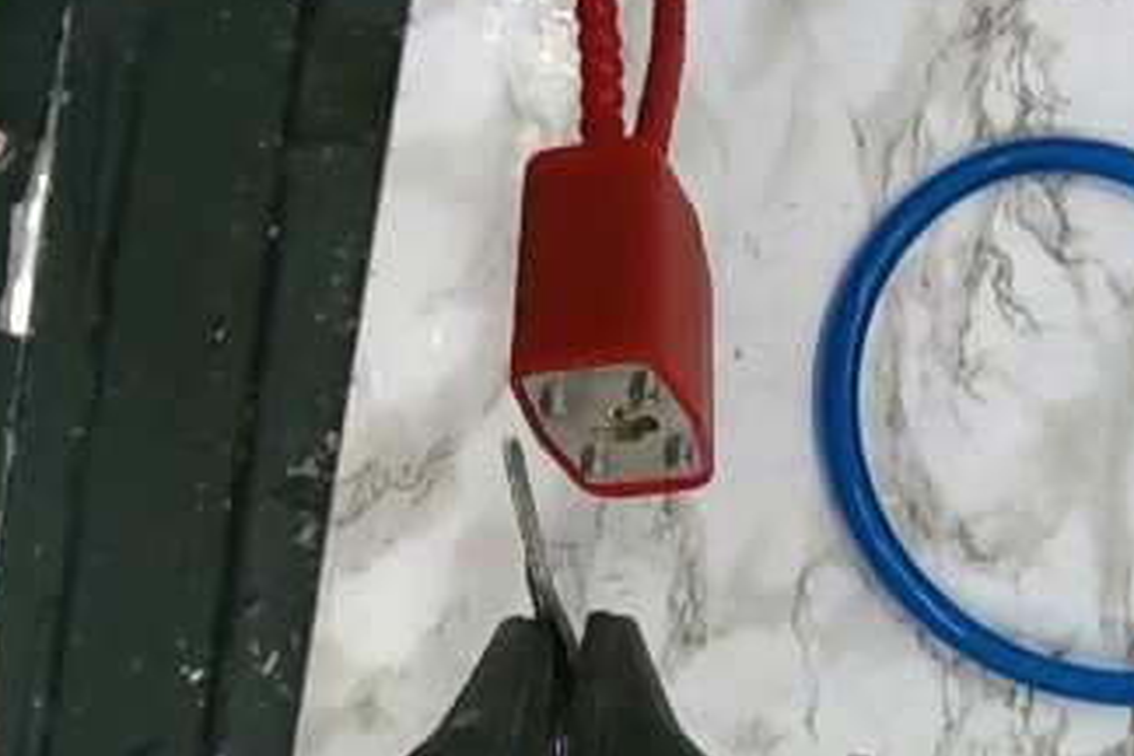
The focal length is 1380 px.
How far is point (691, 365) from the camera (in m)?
0.15
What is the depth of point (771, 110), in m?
0.43
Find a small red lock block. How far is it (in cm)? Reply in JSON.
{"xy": [610, 369], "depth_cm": 14.5}
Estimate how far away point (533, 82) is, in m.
0.41
